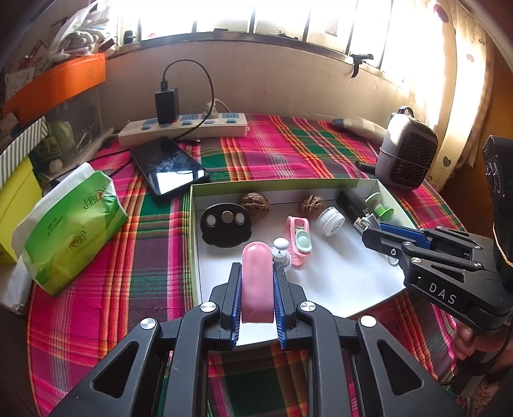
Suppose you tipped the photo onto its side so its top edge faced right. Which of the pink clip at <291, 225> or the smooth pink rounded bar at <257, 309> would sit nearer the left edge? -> The smooth pink rounded bar
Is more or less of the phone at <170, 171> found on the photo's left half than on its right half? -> More
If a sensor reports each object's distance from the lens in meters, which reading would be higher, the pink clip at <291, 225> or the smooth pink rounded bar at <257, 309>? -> The pink clip
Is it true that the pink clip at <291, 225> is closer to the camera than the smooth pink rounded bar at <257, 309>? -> No
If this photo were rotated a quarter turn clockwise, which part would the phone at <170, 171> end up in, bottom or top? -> Top
